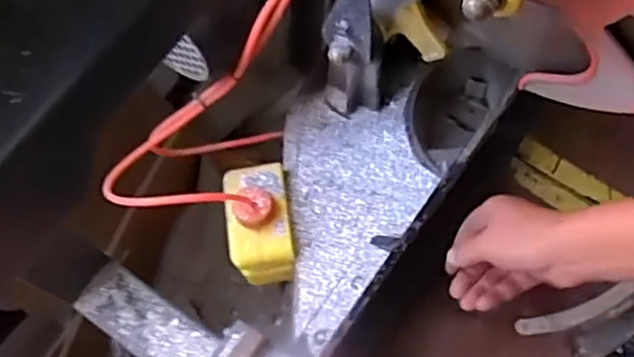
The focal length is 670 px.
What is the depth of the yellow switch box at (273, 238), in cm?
66.3
